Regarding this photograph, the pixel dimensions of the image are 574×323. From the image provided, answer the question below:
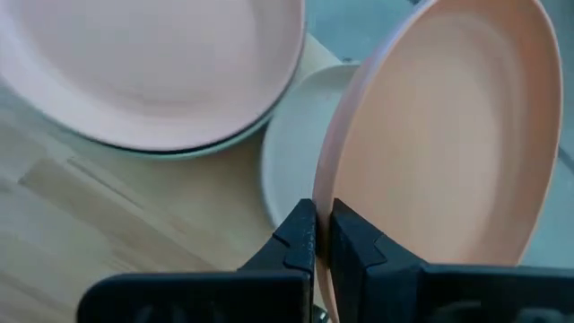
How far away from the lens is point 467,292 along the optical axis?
35mm

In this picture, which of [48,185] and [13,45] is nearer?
[13,45]

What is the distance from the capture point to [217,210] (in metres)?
0.375

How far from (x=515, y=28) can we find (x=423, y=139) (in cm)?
7.7

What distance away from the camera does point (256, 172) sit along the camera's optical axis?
1.297 ft

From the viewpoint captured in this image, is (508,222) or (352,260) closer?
(352,260)

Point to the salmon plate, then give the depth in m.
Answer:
(439, 135), 0.144 m

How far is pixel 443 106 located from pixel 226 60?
14.8 cm

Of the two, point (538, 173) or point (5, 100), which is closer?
point (538, 173)

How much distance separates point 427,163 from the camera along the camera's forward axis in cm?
14.4

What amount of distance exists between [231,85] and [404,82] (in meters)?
0.127

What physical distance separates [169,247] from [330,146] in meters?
0.321

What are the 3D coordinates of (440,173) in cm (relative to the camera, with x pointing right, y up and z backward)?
(7.7, -0.6, -15.0)

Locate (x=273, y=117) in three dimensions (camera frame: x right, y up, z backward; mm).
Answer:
(-15, 36, -235)

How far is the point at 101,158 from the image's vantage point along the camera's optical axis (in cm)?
33.5

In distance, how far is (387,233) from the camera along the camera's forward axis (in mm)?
137

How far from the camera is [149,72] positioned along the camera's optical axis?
0.193m

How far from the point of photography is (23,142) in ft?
1.023
